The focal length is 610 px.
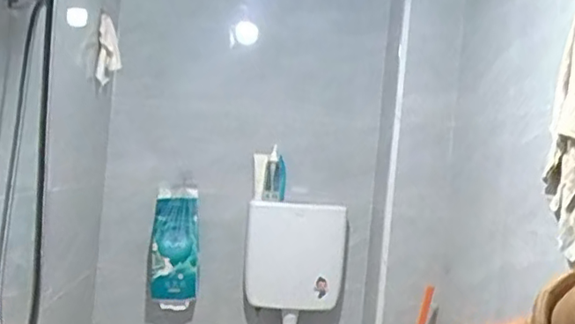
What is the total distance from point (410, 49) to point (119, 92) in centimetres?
100.9

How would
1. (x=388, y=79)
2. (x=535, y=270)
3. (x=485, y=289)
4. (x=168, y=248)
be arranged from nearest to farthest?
(x=535, y=270), (x=485, y=289), (x=168, y=248), (x=388, y=79)

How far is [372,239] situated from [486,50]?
0.841 meters

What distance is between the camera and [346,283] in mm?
2286

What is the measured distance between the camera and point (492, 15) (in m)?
1.840

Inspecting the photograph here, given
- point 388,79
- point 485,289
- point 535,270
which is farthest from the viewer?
point 388,79

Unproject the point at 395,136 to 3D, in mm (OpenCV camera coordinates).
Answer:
(366, -85, 2078)

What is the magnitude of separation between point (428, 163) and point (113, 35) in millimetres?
1150

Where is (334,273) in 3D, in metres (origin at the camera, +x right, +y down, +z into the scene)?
(0.171, 0.411, 2.250)

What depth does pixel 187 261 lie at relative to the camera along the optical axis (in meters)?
2.146

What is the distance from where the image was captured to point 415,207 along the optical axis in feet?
6.736

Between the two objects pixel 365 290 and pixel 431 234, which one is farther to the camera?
pixel 365 290

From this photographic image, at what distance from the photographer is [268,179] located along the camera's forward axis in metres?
2.245

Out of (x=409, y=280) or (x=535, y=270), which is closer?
(x=535, y=270)

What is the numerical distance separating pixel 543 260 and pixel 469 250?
1.629 feet

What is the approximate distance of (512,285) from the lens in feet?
5.208

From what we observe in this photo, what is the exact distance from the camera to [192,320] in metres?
2.178

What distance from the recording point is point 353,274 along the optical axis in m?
2.295

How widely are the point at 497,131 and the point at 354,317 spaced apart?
0.917 meters

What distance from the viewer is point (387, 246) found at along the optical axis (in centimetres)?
207.2

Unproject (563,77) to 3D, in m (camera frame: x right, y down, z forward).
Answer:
(0.586, -0.180, 1.314)

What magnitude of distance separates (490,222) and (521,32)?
573mm
